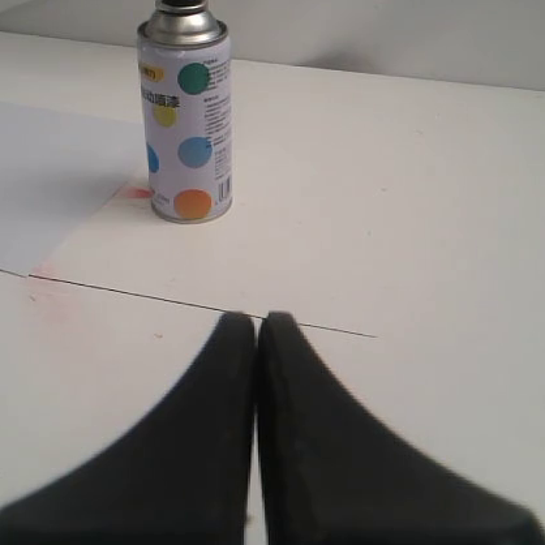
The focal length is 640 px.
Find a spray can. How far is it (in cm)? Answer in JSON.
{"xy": [183, 42], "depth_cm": 38.9}
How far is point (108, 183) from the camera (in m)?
0.51
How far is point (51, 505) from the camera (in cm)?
6.1
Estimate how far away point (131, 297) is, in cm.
39.7
